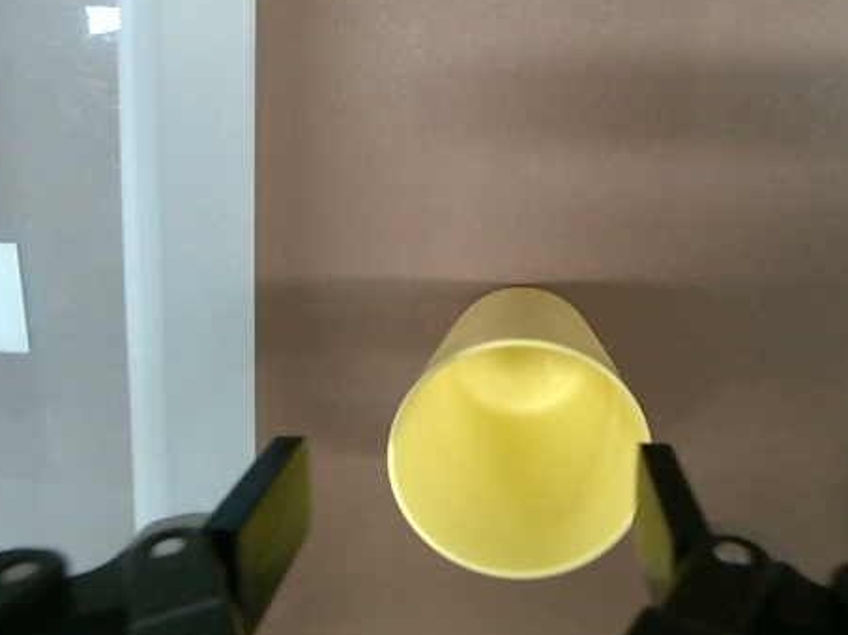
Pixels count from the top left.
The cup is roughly 80 millimeters across.
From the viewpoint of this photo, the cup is 273 millimeters away.
